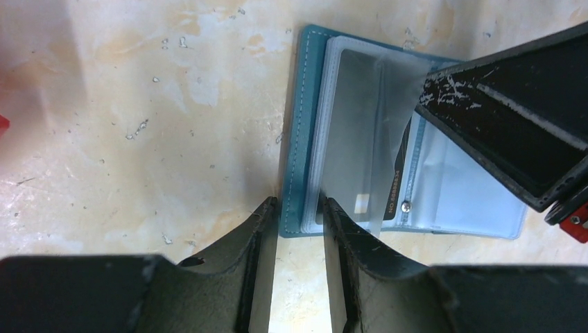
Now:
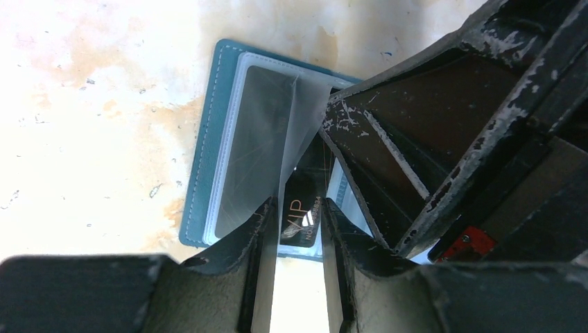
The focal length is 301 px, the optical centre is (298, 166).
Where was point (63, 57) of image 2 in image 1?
out of view
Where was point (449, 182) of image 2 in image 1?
moved
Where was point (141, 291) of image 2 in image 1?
on the gripper
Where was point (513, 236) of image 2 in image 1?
moved
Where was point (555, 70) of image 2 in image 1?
out of view
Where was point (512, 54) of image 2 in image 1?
out of view
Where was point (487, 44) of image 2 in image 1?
out of view
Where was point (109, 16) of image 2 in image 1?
out of view
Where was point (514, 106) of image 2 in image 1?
out of view
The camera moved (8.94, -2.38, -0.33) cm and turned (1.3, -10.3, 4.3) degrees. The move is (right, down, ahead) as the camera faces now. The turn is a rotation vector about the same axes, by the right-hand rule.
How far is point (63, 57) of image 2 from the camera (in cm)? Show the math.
In image 1: out of view, so can't triangulate
Estimated depth ≈ 13.2 cm
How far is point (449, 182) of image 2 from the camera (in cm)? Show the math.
In image 1: it moved, so can't triangulate
Estimated depth ≈ 7.2 cm
